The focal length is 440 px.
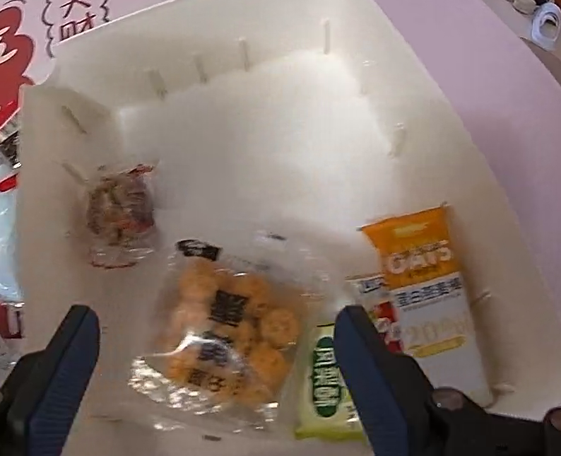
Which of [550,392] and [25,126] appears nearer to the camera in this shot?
[550,392]

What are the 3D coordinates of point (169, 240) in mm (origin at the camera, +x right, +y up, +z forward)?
(-75, -9, 287)

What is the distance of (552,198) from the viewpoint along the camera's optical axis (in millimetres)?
281

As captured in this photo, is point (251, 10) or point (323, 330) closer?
point (323, 330)

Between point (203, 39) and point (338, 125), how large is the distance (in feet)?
0.397

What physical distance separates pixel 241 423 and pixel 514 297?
157 mm

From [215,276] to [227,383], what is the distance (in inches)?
2.18

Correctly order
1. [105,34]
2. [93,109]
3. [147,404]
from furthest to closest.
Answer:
[93,109] → [105,34] → [147,404]

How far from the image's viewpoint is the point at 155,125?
326 millimetres

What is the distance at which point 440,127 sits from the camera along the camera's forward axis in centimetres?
22.6

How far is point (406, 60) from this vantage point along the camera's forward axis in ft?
0.772

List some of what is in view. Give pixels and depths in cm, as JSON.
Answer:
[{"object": "biscuit bag", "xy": [229, 334], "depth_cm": 20.9}, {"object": "bin", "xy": [480, 236], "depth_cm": 22.0}]

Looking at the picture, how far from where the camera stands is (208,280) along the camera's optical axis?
21.9cm

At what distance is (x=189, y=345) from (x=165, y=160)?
0.157m

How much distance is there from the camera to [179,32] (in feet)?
0.941

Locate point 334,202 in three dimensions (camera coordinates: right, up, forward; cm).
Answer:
(3.7, 1.7, 29.0)

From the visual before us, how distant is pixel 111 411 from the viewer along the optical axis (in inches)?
9.26

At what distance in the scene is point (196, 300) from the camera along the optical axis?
0.702 ft
